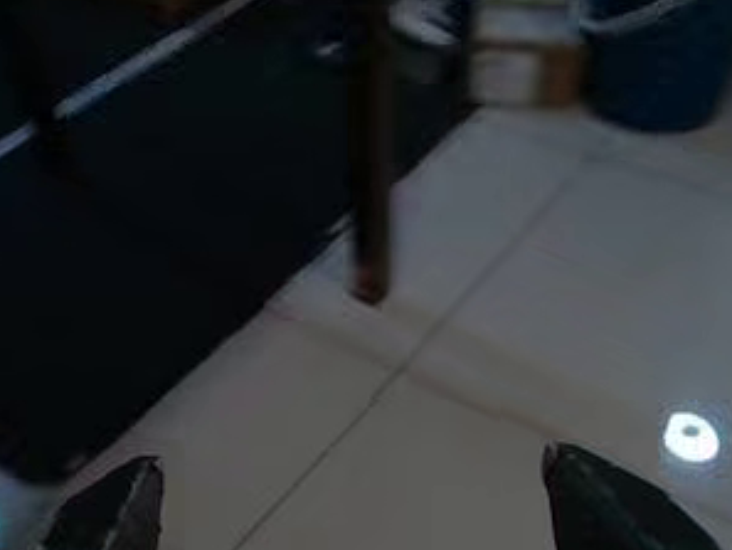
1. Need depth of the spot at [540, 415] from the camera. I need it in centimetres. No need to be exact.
It's about 110 centimetres away.
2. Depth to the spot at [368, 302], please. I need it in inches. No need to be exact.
I'd say 49 inches.
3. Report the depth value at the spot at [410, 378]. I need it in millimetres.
1150 millimetres or so.
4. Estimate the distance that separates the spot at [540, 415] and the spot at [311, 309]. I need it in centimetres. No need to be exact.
Best guess: 32 centimetres.
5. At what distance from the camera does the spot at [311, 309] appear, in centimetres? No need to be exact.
Close to 124 centimetres.
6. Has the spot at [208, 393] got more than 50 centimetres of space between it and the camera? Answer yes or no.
Yes.
